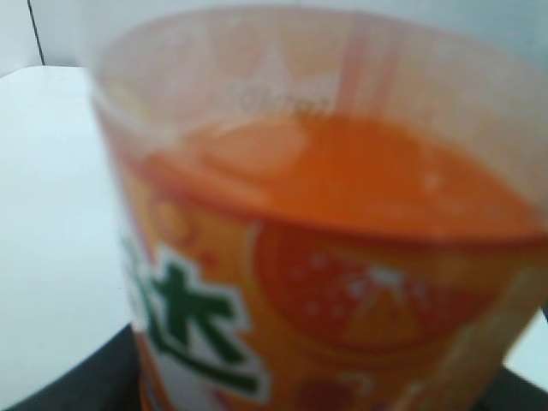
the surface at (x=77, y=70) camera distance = 0.631 metres
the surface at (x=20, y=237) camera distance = 0.297 metres
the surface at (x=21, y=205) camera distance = 0.333 metres
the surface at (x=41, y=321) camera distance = 0.235 metres
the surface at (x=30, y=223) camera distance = 0.313 metres
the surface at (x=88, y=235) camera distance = 0.301 metres
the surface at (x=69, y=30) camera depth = 0.654 metres
